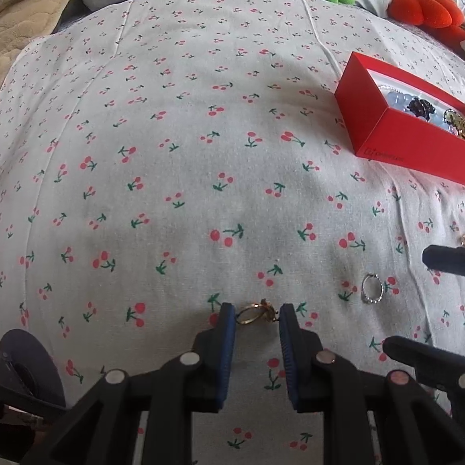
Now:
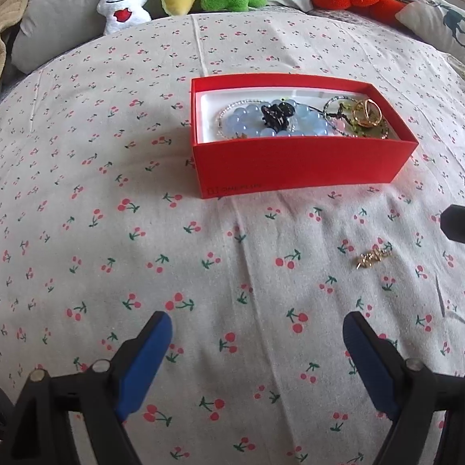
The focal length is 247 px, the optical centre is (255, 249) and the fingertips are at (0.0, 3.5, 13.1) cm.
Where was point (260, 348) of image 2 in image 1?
[416, 292]
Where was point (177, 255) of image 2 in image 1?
[354, 196]
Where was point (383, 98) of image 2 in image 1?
out of view
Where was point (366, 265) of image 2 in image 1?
out of view
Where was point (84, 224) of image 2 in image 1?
[237, 142]
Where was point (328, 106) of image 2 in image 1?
[446, 114]
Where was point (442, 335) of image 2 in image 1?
out of view
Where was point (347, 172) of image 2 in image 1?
[454, 170]
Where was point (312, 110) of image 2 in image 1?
[437, 114]
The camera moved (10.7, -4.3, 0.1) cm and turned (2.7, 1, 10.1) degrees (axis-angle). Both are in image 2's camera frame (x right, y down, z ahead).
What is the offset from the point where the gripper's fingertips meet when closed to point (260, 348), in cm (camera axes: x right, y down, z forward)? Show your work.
Same point in image 1: (416, 292)
Lens distortion: too large to triangulate
Estimated depth ≈ 14.0 cm
Right of the camera ≈ 0.3 cm
Down from the camera ≈ 5.9 cm
From the fingertips = (right, down, depth) − fingertips = (0.3, 5.9, 14.0) − (0.0, 3.5, 13.1) = (0.3, 2.4, 0.9) cm
Between the fingers? no
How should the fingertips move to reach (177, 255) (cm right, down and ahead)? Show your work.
Same point in image 1: (354, 196)
Lens distortion: small
With the camera's turn undone = (354, 196) rotated by (-2.7, -1, -10.1) degrees = (338, 192)
Shift in x = 338 − 177 = 161 px
Pixels from centre = 338 − 255 = 83 px
Depth = (focal length × move right − pixels from centre × move ahead) / shift = (247 × 10.7 − 83 × 0.1) / 161 = (2642.9 − 8.3) / 161 = 2634.6 / 161 = 16.4 cm
Right of the camera ≈ -5.3 cm
Down from the camera ≈ 0.4 cm
From the fingertips = (right, down, depth) − fingertips = (-5.3, 0.4, 16.4) − (0.0, 3.5, 13.1) = (-5.3, -3.1, 3.3) cm
Between the fingers? no
